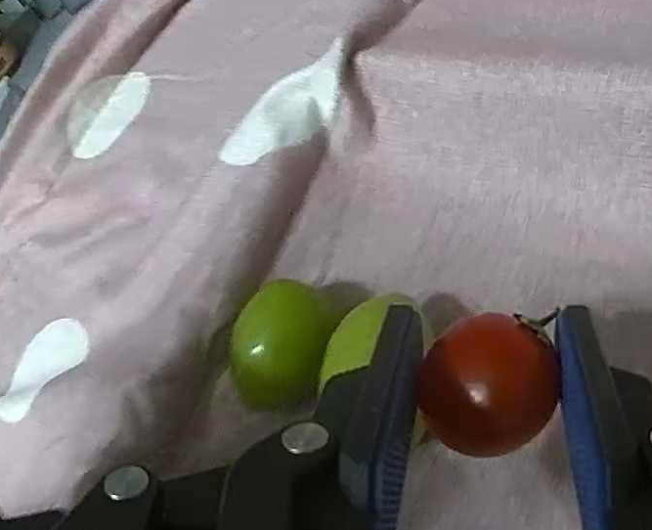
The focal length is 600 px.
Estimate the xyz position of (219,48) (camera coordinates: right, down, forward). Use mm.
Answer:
(-71, -129, 352)

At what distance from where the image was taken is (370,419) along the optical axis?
89mm

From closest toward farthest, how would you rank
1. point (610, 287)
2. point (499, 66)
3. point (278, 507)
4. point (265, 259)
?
point (278, 507)
point (610, 287)
point (499, 66)
point (265, 259)

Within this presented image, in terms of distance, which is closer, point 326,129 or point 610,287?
point 610,287

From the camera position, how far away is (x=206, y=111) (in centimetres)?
32.5

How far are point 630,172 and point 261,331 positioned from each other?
0.129 metres

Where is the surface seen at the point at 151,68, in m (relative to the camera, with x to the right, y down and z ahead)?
(-0.125, -0.126, 0.384)

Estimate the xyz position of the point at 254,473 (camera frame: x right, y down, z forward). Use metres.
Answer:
(-0.011, 0.029, 0.081)

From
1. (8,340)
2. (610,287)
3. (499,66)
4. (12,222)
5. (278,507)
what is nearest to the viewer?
(278,507)

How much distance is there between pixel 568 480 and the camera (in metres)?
0.151

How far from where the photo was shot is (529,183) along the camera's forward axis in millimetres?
195

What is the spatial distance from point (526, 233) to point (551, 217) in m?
0.010

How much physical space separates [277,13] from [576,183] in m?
0.229

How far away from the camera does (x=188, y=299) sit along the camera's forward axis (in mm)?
217

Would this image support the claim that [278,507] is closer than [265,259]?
Yes

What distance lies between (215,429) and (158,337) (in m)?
0.038

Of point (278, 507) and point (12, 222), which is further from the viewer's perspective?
point (12, 222)

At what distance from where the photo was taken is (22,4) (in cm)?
203.1

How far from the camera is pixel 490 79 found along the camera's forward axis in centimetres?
19.6

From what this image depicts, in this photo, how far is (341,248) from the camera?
8.92 inches

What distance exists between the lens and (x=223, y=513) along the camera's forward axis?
0.074m

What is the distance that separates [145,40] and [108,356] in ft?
0.829

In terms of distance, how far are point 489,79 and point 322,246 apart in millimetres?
88
